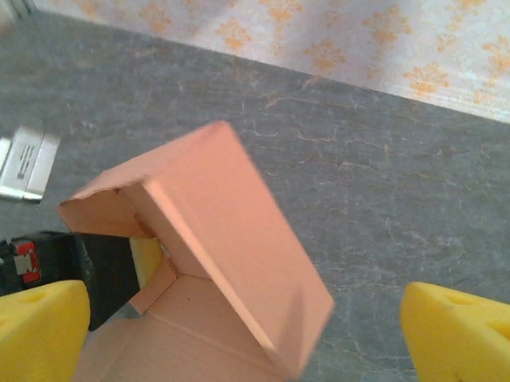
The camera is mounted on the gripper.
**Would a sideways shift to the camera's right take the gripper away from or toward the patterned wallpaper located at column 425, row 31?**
Toward.

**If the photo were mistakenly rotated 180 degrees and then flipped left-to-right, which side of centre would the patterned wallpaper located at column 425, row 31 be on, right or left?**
Right.

